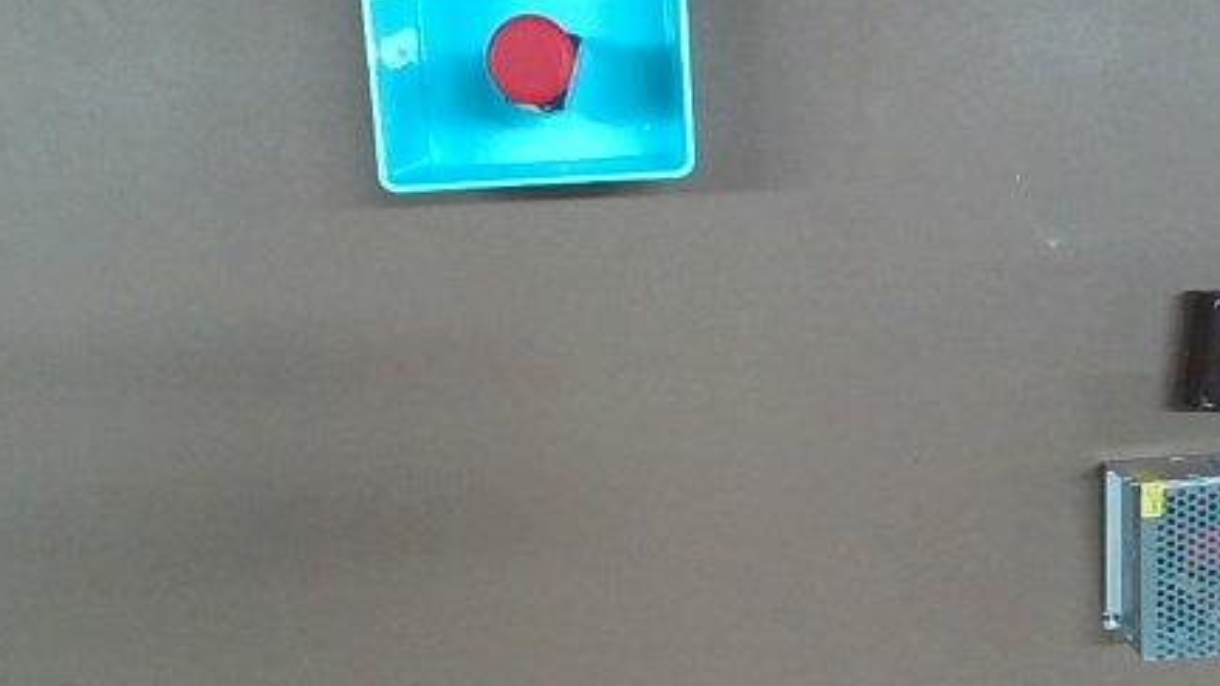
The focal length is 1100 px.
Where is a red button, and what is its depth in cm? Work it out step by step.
Position in the image: (529, 52)
Endpoints: (530, 15), (530, 105)
Span in pixels = 105 - 15 = 90 px
Real span ≈ 3.9 cm
Depth = focal length * real span / span in pixels = 1100 * 3.9 / 90 = 47.7 cm
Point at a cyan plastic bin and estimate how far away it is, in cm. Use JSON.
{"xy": [450, 134], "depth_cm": 56.2}
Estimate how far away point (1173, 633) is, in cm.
57.2
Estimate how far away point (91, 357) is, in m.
0.585
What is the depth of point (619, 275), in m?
0.575
